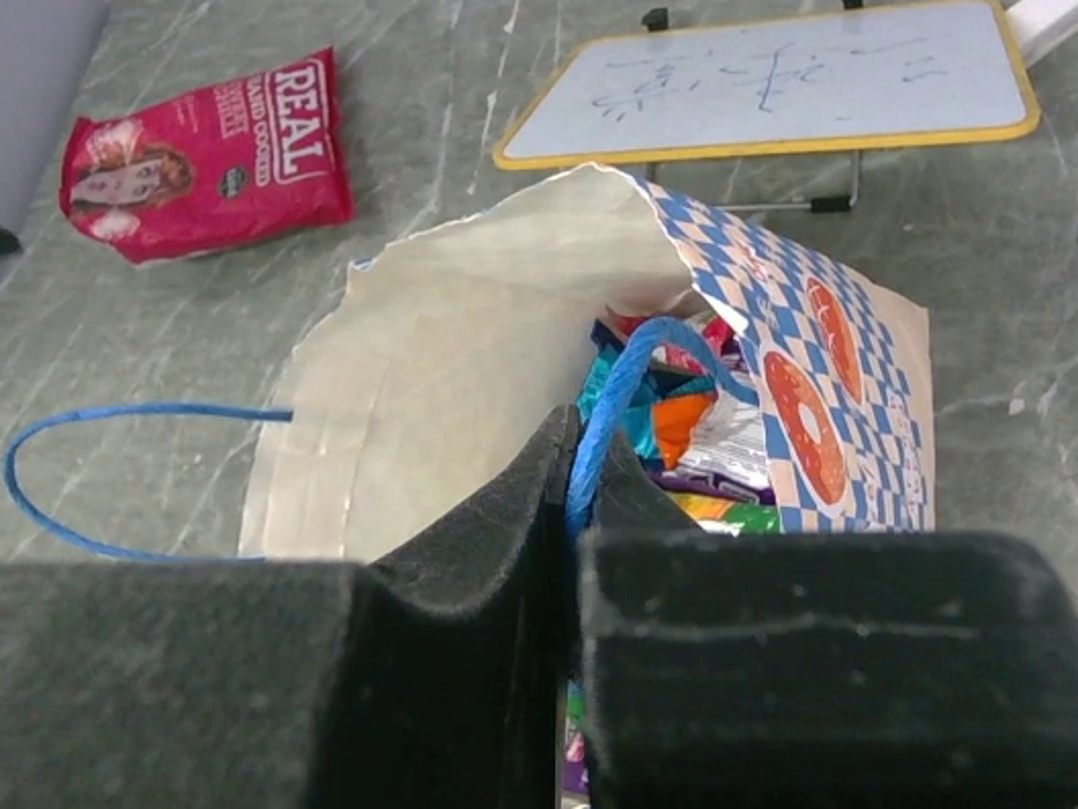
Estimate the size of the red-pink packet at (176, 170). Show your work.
Physical span ≈ 24.1 cm
Endpoints: (60, 197), (335, 135)
Span in pixels = √((335 − 60)² + (197 − 135)²) = 282 px
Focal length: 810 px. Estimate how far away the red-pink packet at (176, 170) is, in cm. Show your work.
Distance from the camera = focal length × physical span / span in pixels = 810 × 24.1 / 282 = 69.2 cm
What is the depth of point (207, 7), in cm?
82.0
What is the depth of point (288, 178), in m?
0.65
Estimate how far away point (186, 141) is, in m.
0.69
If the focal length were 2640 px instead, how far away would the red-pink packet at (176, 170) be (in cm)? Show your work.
Distance from the camera = focal length × physical span / span in pixels = 2640 × 24.1 / 282 = 225.6 cm
